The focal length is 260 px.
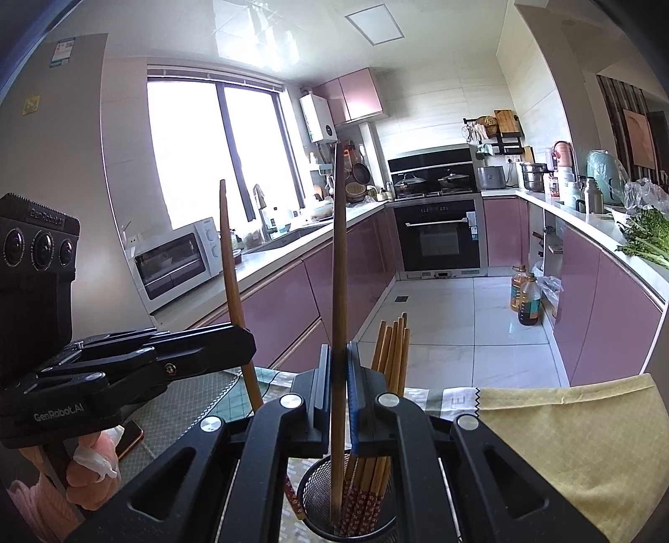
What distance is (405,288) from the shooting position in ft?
7.56

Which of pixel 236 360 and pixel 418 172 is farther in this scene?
pixel 418 172

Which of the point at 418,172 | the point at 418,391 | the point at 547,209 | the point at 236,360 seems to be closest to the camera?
the point at 236,360

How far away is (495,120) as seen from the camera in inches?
68.79

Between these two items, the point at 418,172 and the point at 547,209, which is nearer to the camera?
the point at 547,209

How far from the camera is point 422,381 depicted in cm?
125.8

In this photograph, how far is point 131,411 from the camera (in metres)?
0.39

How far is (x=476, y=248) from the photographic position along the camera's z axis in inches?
79.31

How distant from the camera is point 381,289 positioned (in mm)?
2130

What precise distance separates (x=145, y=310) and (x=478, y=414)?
2.200 feet

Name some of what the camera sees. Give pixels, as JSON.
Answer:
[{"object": "phone", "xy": [130, 435]}, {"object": "yellow cloth", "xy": [577, 435]}]

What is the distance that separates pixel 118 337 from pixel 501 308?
201.3 cm

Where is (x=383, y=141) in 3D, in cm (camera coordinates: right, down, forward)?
(50.6, -160.5, 242.2)

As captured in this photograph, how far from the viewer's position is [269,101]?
1.89m

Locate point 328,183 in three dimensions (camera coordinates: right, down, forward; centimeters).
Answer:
(-8.0, -100.2, 229.9)

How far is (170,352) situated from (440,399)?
328mm

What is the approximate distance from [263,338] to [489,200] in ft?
6.51

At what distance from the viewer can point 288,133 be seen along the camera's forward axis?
6.839 feet
